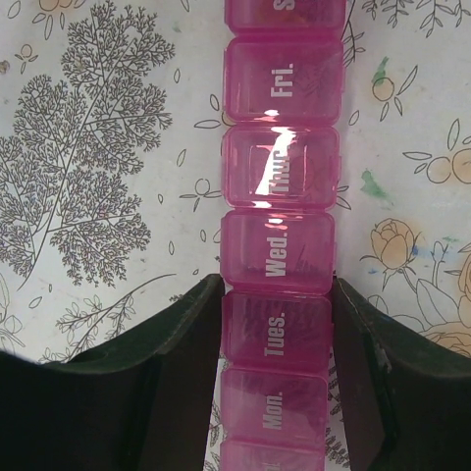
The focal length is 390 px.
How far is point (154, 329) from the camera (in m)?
0.091
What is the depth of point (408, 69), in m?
0.139
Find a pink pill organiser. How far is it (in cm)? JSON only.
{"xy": [279, 167], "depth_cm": 12.9}
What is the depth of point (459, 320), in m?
0.145
